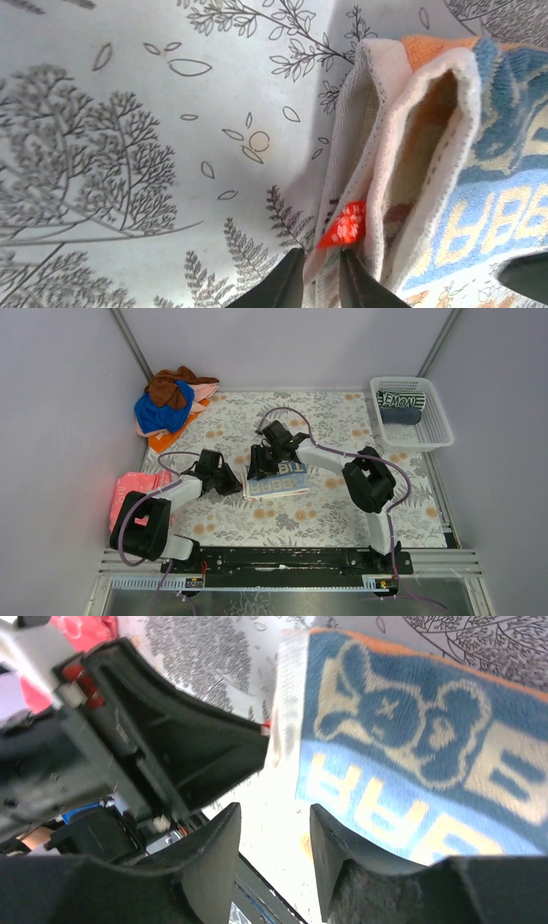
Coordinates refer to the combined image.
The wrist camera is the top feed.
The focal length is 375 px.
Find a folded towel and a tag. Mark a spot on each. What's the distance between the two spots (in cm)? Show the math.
Folded towel: at (531, 195), depth ≈ 22.1 cm
Tag: at (344, 228), depth ≈ 13.1 cm
Difference in the image plane ≈ 11.6 cm
Depth difference = 22.1 - 13.1 = 9.0 cm
Distance = √(difference in the image plane² + depth difference²) = √(11.6² + 9.0²) = 14.7 cm
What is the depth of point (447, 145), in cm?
12.0
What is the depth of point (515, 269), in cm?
14.1
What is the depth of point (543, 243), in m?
0.261
